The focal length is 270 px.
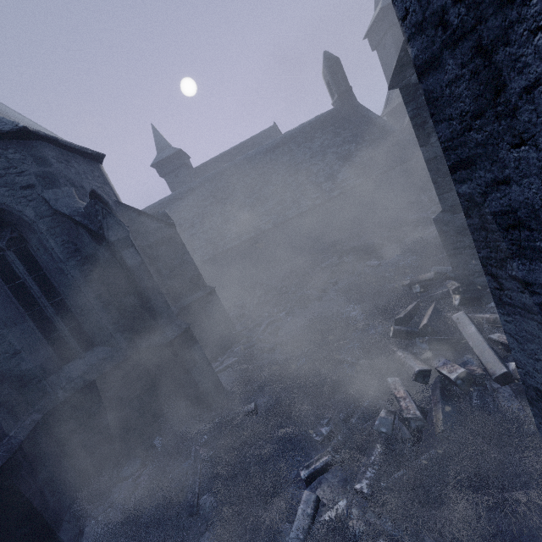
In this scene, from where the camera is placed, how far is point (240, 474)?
13.9ft

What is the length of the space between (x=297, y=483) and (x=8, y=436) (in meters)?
4.67

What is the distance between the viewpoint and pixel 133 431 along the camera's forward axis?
5.94 meters

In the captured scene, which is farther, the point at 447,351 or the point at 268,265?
the point at 268,265

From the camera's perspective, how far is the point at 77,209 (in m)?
5.83

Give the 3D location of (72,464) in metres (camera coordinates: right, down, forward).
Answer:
(-3.87, 3.77, 5.28)

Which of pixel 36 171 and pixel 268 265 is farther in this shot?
pixel 268 265

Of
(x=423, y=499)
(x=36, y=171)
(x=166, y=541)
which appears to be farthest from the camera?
(x=36, y=171)

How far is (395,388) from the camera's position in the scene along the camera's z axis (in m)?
4.33

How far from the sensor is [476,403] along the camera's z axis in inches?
139

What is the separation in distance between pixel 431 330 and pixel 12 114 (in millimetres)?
10696

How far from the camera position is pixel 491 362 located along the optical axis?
398cm

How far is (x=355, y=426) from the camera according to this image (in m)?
4.33

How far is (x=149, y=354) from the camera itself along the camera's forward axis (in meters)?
6.23

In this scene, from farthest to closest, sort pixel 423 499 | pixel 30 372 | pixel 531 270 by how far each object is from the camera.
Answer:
1. pixel 30 372
2. pixel 423 499
3. pixel 531 270

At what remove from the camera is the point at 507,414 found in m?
3.20

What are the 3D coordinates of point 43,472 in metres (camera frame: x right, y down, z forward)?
(-3.83, 3.39, 4.57)

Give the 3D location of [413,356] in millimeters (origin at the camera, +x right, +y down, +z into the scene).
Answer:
(2540, 1515, 4824)

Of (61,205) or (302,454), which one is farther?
(61,205)

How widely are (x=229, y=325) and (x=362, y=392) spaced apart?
5.93 meters

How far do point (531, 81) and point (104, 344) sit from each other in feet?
24.7

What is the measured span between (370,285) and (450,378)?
500 cm

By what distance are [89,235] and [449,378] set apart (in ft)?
22.9
